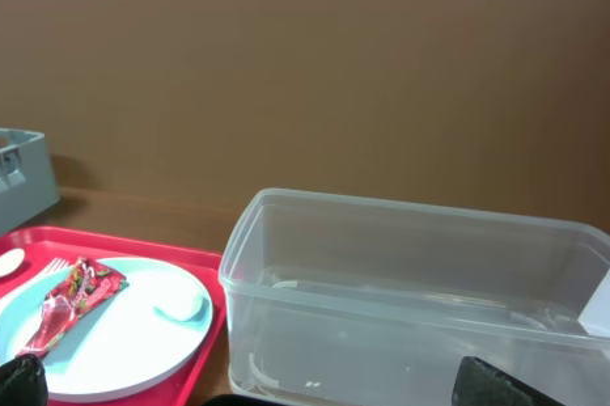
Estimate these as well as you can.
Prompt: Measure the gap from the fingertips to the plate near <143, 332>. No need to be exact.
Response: About 30 centimetres straight-line.

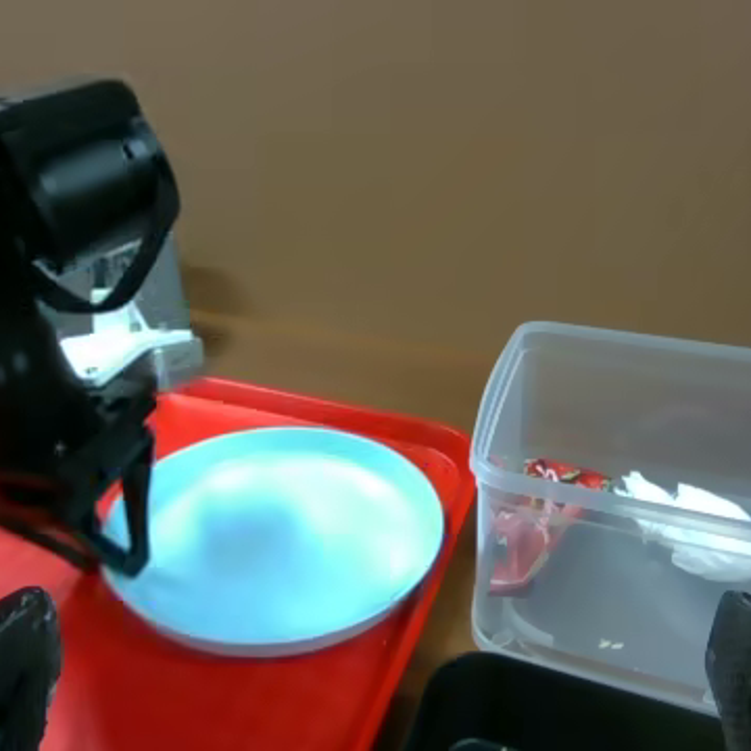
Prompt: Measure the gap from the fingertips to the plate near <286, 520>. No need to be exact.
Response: About 31 centimetres straight-line.

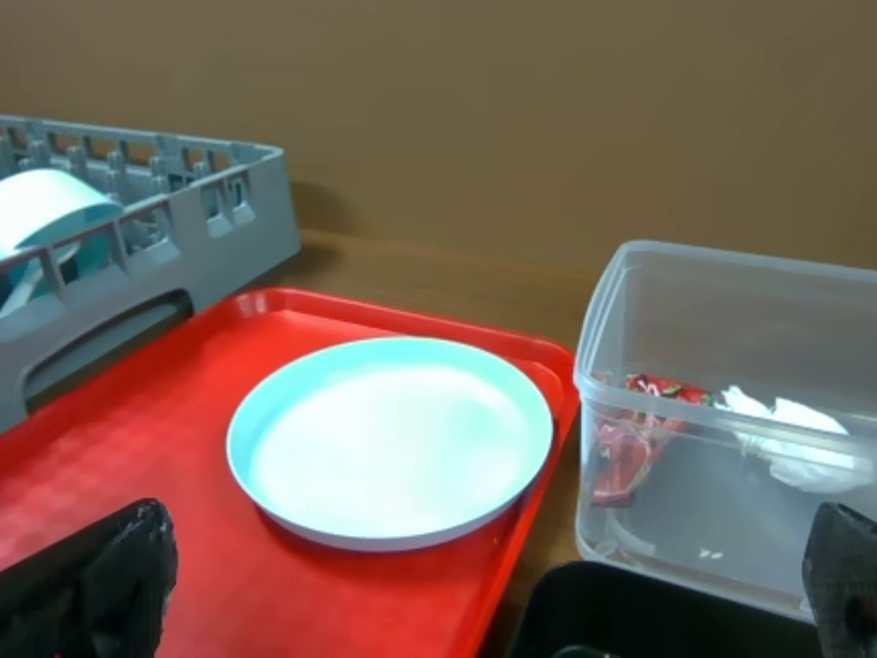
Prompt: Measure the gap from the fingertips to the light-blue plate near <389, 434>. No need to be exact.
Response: About 31 centimetres straight-line.

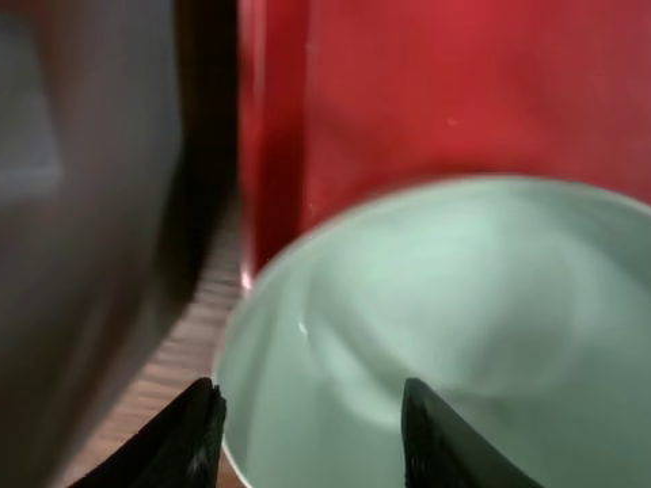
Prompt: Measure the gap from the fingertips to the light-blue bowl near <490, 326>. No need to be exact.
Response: About 8 centimetres straight-line.

